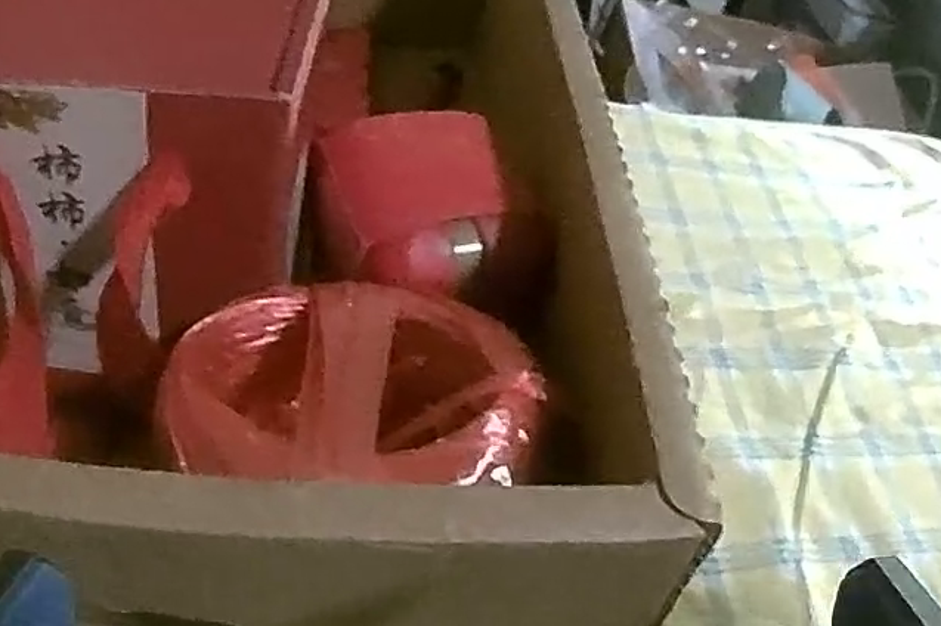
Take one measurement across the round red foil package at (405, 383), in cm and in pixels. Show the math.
Physical span ≈ 9.2 cm
Endpoints: (161, 374), (548, 389)
Span in the image = √((548 - 161)² + (389 - 374)²) = 387 px
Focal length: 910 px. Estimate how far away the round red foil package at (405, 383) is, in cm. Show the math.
Distance = focal length · physical span / span in the image = 910 · 9.2 / 387 = 21.6 cm
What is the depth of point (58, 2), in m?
0.248
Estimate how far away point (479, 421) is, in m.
0.206
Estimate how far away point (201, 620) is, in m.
0.184
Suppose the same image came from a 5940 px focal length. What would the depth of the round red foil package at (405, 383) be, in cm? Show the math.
Distance = focal length · physical span / span in the image = 5940 · 9.2 / 387 = 141.2 cm
